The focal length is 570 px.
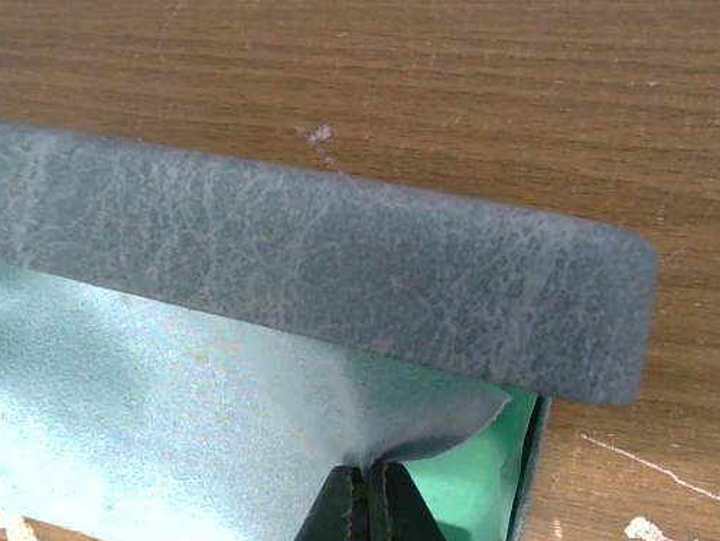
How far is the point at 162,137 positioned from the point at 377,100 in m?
0.060

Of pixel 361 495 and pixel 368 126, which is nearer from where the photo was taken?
pixel 361 495

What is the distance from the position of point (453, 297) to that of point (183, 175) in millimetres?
31

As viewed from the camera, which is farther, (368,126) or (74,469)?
(368,126)

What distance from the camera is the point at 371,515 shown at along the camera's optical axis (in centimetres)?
7.6

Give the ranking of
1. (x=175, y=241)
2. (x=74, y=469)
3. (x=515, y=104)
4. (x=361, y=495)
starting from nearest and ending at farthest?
(x=175, y=241)
(x=361, y=495)
(x=74, y=469)
(x=515, y=104)

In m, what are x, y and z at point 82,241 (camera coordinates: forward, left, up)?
(0.064, 0.031, 0.003)

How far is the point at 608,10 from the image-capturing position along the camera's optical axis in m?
0.128

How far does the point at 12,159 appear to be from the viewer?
0.215 ft

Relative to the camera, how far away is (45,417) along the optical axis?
10.3cm

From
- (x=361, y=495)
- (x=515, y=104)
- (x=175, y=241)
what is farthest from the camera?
(x=515, y=104)

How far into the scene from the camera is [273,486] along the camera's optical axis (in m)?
0.098

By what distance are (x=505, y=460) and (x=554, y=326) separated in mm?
60

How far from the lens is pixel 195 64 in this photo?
0.154 m

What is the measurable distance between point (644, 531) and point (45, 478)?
0.127 meters

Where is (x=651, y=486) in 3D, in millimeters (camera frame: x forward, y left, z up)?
(122, -65, -48)

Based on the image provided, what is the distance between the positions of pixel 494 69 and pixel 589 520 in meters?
0.106

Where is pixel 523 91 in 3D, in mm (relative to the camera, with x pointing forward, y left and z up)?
(132, -38, 41)

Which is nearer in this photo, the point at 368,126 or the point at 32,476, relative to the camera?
the point at 32,476

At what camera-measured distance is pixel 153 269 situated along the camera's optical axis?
0.202ft

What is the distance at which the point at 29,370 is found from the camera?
0.100m

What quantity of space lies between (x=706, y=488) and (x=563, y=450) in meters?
0.031

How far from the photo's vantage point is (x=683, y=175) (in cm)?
12.3
